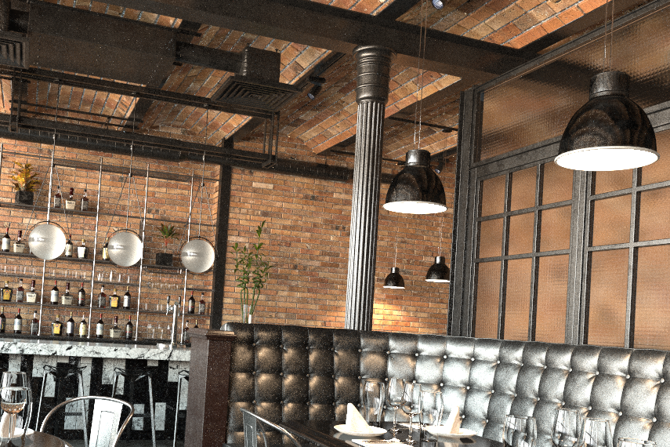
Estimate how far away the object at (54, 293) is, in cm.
833.5
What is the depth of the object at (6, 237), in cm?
815.9
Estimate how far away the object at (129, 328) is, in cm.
862.1
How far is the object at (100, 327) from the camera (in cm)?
850.9
